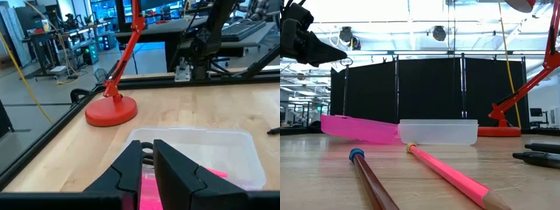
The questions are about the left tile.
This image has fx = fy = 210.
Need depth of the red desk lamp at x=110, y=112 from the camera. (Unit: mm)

~546 millimetres

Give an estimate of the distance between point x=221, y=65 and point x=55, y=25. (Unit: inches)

~163.9 inches

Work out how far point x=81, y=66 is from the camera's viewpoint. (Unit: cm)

~479.8 centimetres

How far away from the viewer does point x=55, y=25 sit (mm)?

~4227 millimetres

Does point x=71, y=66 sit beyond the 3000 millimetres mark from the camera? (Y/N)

Y

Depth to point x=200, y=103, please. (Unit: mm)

~594 millimetres

